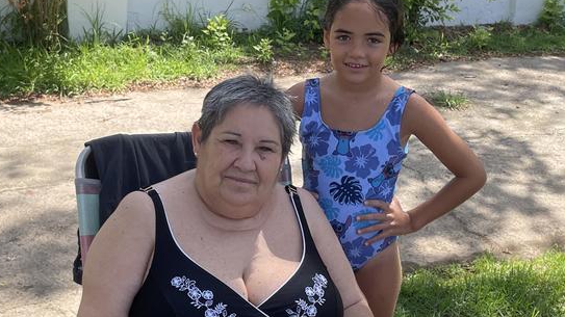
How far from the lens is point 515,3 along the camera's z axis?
8876 mm

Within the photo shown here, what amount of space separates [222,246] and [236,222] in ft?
0.28

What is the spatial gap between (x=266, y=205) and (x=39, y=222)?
227cm

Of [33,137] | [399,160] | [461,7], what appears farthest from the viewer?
[461,7]

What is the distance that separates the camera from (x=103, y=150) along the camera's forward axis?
8.47 feet

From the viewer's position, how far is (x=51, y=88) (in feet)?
20.4

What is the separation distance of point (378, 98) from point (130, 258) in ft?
3.20

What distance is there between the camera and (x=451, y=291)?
379 cm

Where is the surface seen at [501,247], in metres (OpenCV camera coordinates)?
(1.07, 0.44, 4.39)

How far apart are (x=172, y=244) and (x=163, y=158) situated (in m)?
0.55

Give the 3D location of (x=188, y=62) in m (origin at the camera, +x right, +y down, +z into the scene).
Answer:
(-0.72, -0.73, 6.84)

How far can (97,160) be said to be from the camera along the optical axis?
2.57m

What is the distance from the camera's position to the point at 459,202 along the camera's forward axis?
280cm

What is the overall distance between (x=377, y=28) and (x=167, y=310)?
106 centimetres

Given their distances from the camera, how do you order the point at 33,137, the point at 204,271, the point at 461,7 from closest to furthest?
1. the point at 204,271
2. the point at 33,137
3. the point at 461,7

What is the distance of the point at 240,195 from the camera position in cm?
221

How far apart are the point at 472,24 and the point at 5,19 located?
14.5ft

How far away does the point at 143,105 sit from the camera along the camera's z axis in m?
6.10

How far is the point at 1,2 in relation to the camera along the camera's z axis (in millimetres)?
6642

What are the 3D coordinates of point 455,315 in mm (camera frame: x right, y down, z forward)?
(705, 641, 3639)

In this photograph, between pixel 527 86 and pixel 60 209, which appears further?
pixel 527 86

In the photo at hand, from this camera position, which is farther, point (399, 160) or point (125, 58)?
point (125, 58)

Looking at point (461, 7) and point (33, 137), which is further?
point (461, 7)
